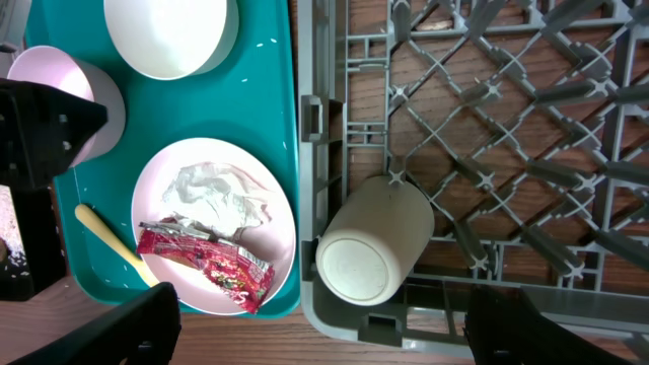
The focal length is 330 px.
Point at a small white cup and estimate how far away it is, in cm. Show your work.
Pixel: (379, 231)
Edges: (337, 215), (413, 265)
Size in pixels = √((413 − 337)² + (265 − 215)²) = 91 px
Physical size ≈ 5.9 cm
Depth = focal length × physical size / size in pixels = 330 × 5.9 / 91 = 21.4 cm
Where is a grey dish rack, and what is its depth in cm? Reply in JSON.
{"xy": [591, 310], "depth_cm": 23.5}
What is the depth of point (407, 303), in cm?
25.5
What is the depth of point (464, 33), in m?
0.251
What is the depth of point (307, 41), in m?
0.199
